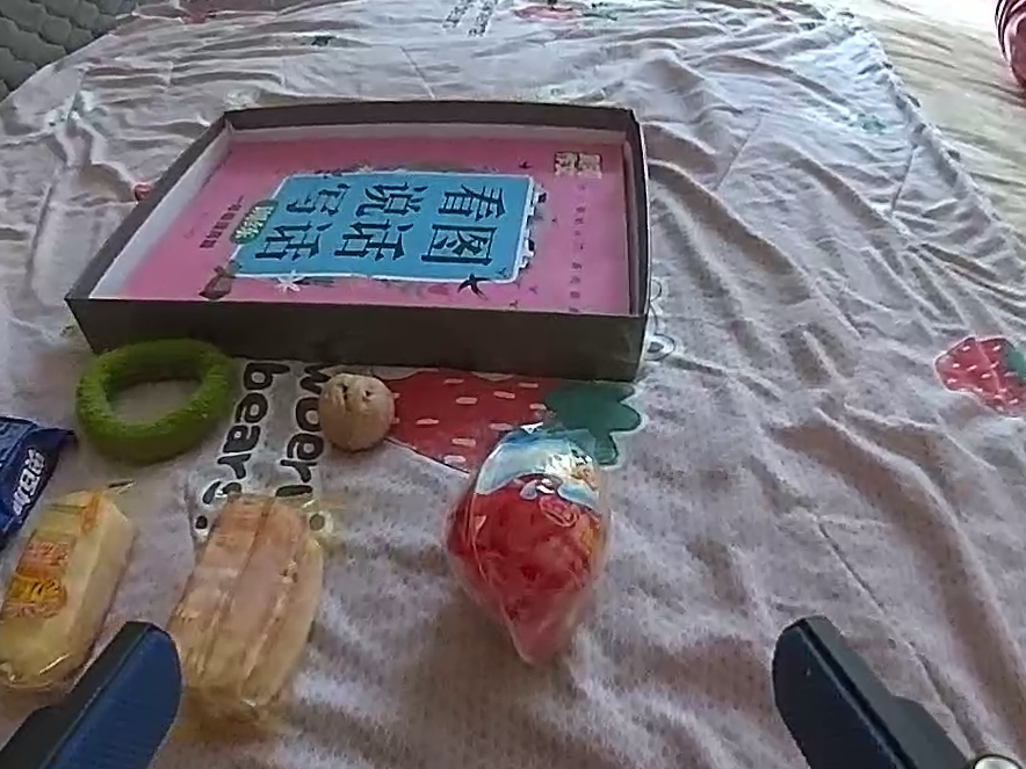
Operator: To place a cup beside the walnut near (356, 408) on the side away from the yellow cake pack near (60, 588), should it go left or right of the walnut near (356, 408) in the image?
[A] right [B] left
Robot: A
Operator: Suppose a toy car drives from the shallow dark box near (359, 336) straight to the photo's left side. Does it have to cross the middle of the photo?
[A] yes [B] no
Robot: B
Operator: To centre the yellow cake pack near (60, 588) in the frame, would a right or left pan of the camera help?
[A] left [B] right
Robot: A
